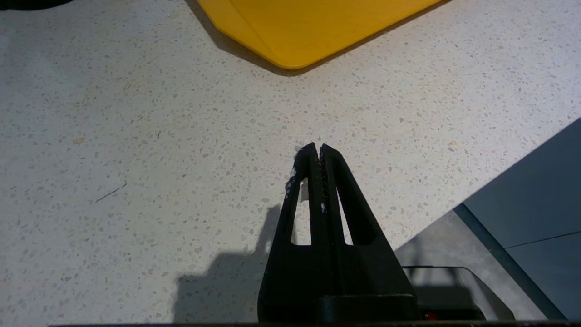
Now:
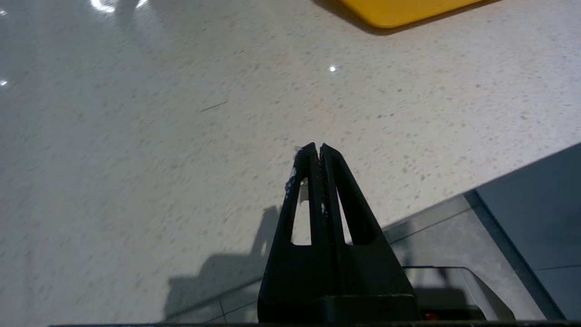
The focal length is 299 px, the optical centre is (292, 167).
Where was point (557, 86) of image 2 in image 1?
[480, 107]
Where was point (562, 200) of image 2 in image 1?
[520, 180]
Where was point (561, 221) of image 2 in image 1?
[522, 200]
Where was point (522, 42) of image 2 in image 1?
[441, 63]
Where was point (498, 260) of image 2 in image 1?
[473, 243]
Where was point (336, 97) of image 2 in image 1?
[250, 157]
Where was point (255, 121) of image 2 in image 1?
[161, 200]
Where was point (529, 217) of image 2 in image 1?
[495, 199]
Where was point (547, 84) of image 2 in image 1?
[471, 107]
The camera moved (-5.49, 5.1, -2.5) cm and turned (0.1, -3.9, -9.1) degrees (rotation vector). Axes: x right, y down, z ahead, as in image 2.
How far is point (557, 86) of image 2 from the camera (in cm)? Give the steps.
Same point in image 1: (480, 107)
Lens distortion: small
Without the rotation = (480, 107) rotated by (-0.1, 3.9, 9.1) degrees = (517, 138)
Parallax in y = 138 − 86 = 52 px
Pixels from centre = 138 − 167 = -29 px
Depth = (focal length × move down − pixels from centre × move ahead) / parallax = (299 × 5.1 − (-29) × (-2.5)) / 52 = (1524.9 − 72.5) / 52 = 1452.4 / 52 = 27.9 cm
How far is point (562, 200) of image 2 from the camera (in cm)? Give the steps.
Same point in image 1: (520, 180)
Lens distortion: small
Without the rotation = (520, 180) rotated by (-0.1, 3.9, 9.1) degrees = (549, 221)
Parallax in y = 221 − 200 = 21 px
Pixels from centre = 221 − 167 = 54 px
Depth = (focal length × move down − pixels from centre × move ahead) / parallax = (299 × 5.1 − 54 × (-2.5)) / 21 = (1524.9 − (-135)) / 21 = 1659.9 / 21 = 79.0 cm
